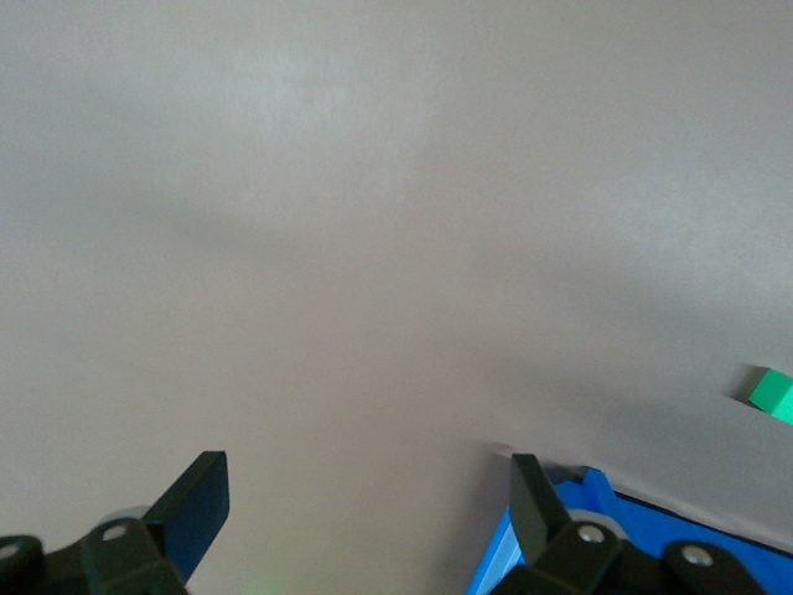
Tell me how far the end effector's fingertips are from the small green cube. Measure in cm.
42.1 cm.
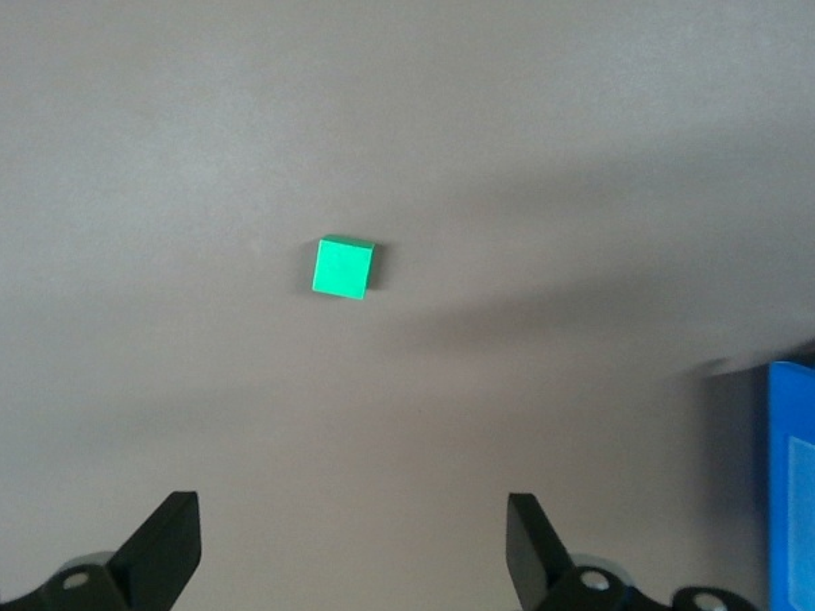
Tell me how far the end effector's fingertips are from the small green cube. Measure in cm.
22.3 cm.
